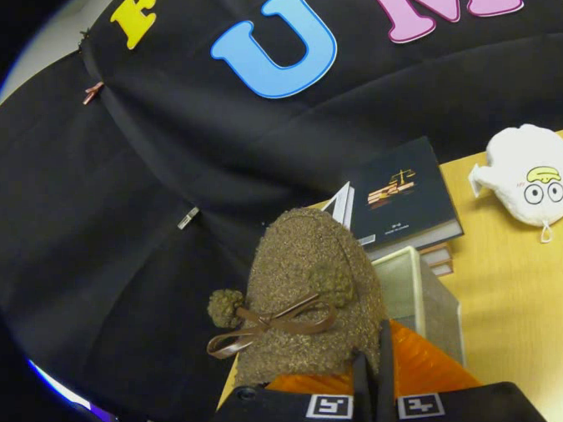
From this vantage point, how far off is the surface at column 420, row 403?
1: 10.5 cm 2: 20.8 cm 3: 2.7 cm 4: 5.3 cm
4: 5.3 cm
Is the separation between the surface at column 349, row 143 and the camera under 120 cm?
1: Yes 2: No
1: Yes
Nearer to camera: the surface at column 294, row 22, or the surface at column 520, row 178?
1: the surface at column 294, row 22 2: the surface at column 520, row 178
2: the surface at column 520, row 178
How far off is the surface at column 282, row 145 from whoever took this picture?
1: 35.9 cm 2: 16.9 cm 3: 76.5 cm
3: 76.5 cm
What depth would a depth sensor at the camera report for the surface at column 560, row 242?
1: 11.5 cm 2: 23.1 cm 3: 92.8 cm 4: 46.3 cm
2: 23.1 cm
